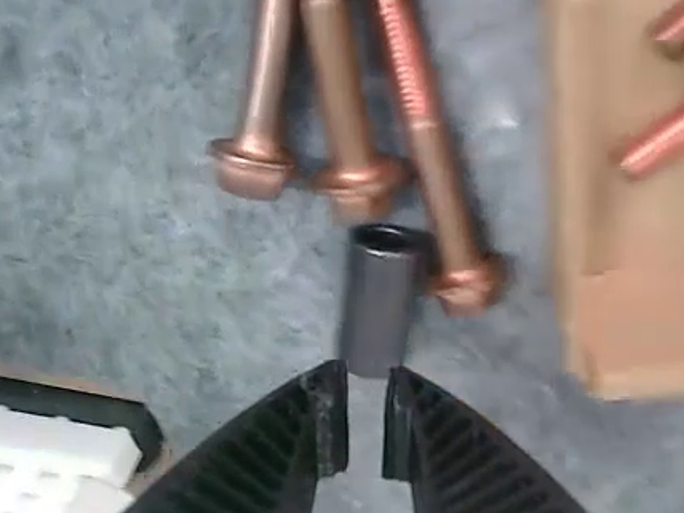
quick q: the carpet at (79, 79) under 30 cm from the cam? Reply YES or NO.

YES

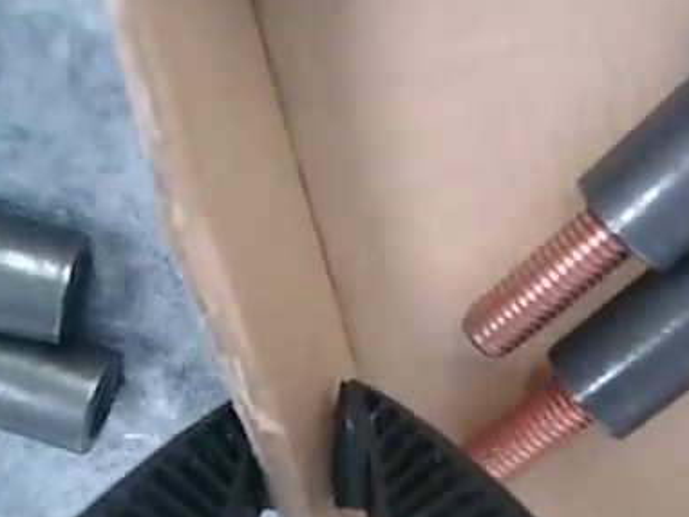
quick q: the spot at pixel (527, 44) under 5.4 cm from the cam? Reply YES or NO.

NO

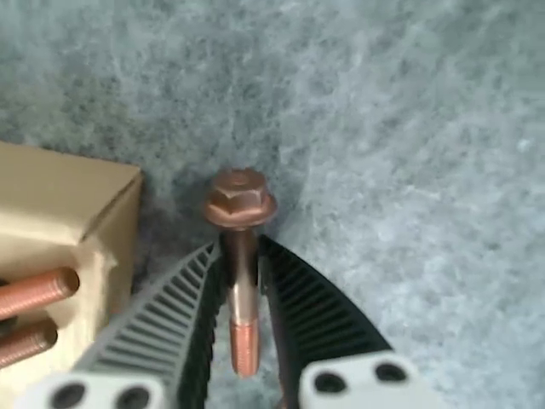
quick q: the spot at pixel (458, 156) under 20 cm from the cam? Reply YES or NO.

YES

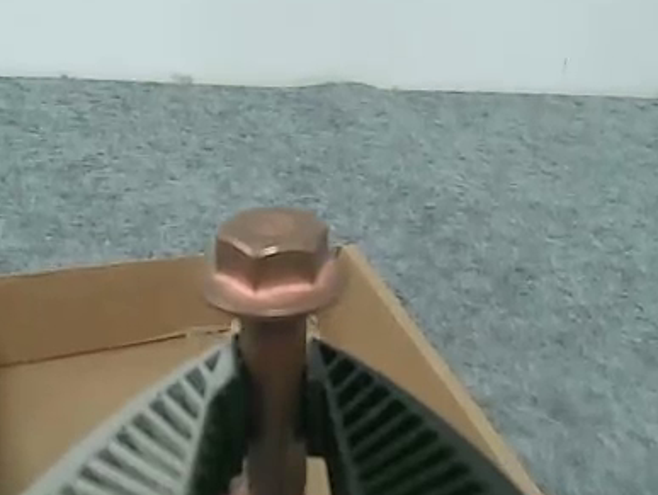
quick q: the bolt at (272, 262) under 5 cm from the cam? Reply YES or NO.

NO

